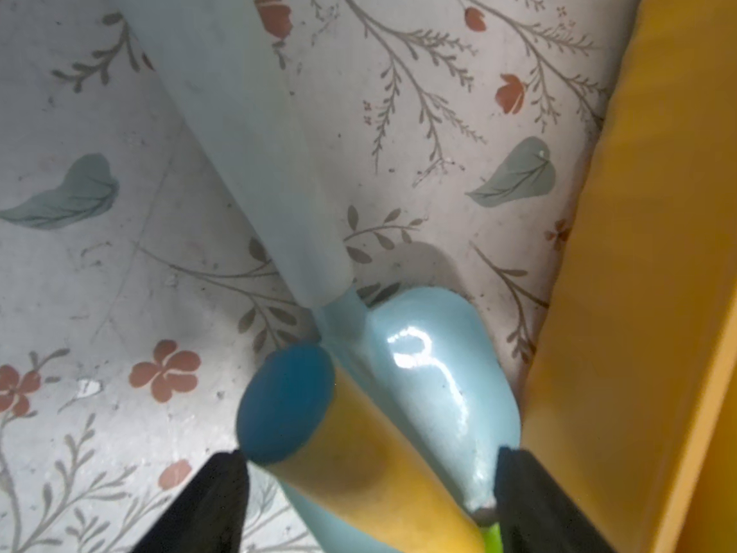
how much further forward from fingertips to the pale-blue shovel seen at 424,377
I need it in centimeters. 3.4 cm
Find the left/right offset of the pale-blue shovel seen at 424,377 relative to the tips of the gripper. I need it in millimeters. Right 18 mm
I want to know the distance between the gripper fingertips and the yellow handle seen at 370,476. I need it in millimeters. 2 mm
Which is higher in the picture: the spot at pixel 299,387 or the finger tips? The spot at pixel 299,387
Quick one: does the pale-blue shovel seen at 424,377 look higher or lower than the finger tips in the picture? Higher
